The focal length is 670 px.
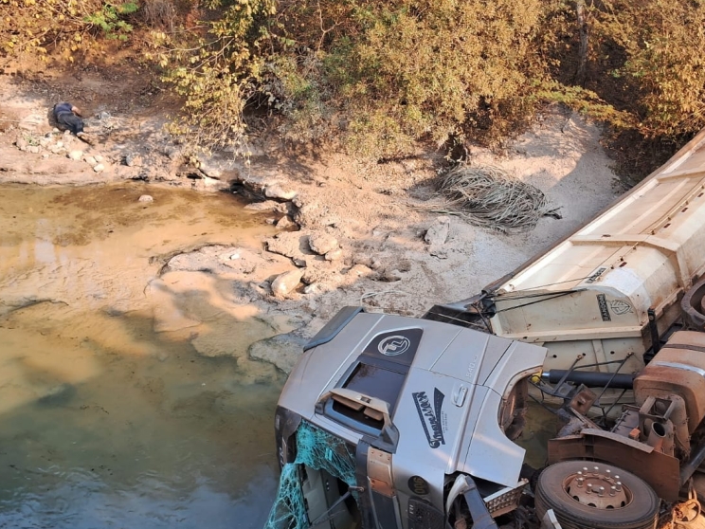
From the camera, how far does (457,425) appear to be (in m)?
4.14

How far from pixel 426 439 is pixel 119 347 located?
5.04 metres

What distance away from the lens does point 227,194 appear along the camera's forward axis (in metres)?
12.3

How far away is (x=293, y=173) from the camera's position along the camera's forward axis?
1235 centimetres

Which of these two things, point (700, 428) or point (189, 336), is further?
point (189, 336)

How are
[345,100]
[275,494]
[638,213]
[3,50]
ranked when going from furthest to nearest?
1. [3,50]
2. [345,100]
3. [638,213]
4. [275,494]

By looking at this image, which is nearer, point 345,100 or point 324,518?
point 324,518

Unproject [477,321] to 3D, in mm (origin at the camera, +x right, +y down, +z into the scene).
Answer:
(1221, 560, 6463)

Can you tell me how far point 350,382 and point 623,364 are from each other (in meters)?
2.67

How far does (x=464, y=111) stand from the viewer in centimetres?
1136

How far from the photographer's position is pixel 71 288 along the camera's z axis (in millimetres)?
9277

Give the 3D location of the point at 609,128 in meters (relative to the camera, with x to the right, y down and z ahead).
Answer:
(4.72, -2.50, 11.95)

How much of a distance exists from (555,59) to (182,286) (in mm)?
8817

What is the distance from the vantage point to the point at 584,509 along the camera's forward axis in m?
3.43

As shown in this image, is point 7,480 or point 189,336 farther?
point 189,336

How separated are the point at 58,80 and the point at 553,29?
11.2 m

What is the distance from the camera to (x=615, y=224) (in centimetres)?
754

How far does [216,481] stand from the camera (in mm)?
6123

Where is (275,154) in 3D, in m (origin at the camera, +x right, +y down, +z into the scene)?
(-1.46, -2.11, 12.78)

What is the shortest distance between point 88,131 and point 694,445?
12770 millimetres

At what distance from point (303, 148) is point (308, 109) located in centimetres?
131

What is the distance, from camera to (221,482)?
6.11m

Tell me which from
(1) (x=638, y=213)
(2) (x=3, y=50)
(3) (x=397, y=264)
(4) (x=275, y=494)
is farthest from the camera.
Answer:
(2) (x=3, y=50)
